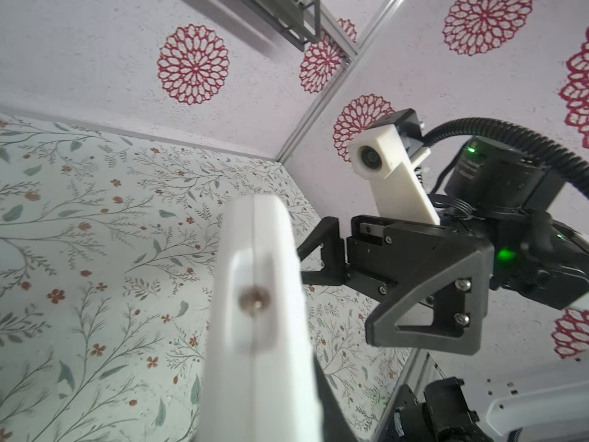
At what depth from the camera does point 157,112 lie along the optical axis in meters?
0.573

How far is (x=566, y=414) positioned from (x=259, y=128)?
851 mm

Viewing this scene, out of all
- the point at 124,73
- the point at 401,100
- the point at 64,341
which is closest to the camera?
the point at 64,341

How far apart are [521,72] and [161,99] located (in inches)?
32.91

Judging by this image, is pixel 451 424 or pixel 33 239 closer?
pixel 33 239

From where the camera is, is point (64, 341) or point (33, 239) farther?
point (33, 239)

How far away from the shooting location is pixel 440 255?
15.9cm

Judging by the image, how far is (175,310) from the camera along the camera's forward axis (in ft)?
1.172

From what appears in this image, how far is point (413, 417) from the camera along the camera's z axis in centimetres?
48.1

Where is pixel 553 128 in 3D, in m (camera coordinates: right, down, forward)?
(0.565, -0.190, 0.589)

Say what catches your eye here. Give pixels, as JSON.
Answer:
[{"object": "remote control", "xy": [256, 345]}]

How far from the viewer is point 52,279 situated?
0.282m

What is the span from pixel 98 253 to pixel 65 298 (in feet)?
0.227

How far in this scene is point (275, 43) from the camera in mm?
631

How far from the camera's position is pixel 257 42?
1.968 feet

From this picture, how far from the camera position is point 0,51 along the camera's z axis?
0.346 meters

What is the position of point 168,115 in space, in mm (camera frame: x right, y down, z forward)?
(-318, -248, 596)

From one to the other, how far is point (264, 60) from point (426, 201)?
62.2cm
